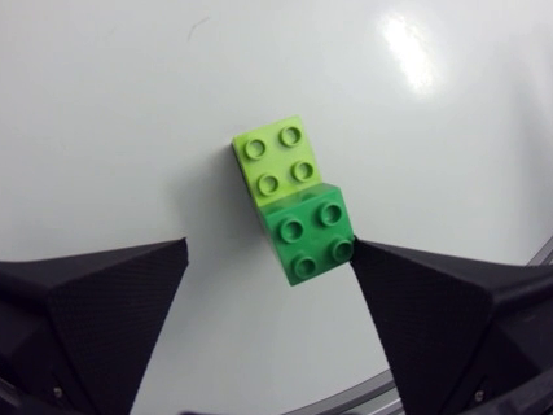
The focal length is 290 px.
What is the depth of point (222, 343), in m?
0.192
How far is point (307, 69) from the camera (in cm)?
18.2
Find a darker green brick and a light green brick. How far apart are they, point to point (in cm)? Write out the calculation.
Darker green brick: pixel (311, 230), depth ≈ 10.8 cm
Light green brick: pixel (280, 160), depth ≈ 12.5 cm
Difference across the image ≈ 2.9 cm
Depth difference = 12.5 - 10.8 = 1.7 cm
Total distance = √(difference across the image² + depth difference²) = √(2.9² + 1.7²) = 3.4 cm
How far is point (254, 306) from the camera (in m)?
0.191
